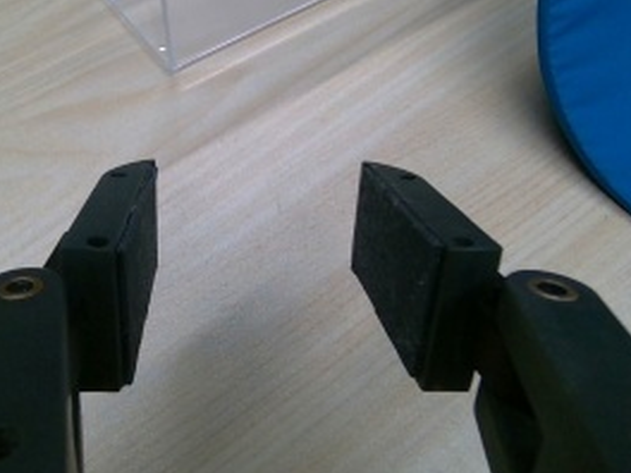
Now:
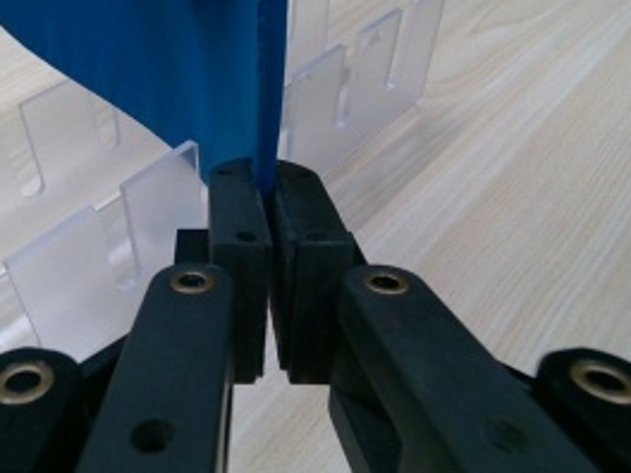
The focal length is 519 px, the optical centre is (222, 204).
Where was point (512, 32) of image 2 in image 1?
out of view
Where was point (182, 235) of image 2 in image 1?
on the gripper
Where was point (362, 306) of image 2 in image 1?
on the gripper
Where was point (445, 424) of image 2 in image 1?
on the gripper
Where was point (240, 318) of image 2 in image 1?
on the gripper
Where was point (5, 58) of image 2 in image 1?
out of view
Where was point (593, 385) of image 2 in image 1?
on the gripper
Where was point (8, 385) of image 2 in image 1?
on the gripper
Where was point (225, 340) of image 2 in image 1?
on the gripper
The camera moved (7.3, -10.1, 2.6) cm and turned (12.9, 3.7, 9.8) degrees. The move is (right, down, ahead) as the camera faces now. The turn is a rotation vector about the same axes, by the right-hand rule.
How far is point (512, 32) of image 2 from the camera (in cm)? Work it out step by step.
Match in image 1: out of view, so can't triangulate
Estimated depth ≈ 32.5 cm
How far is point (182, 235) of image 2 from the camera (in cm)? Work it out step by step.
Match in image 1: it moves with the camera, so can't triangulate
Estimated depth ≈ 10.1 cm
